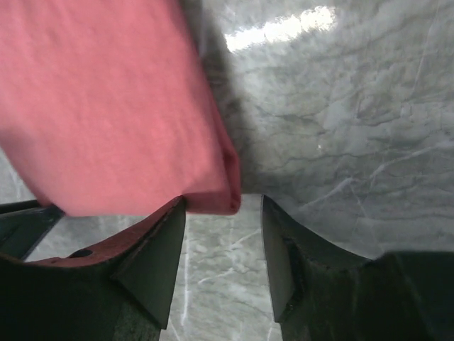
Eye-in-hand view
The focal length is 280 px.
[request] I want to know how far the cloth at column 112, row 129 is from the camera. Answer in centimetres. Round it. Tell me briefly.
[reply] 17 centimetres or so.
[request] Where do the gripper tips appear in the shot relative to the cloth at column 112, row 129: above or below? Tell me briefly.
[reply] The gripper tips appear below the cloth at column 112, row 129 in the shot.
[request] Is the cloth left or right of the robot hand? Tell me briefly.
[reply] My answer: left.
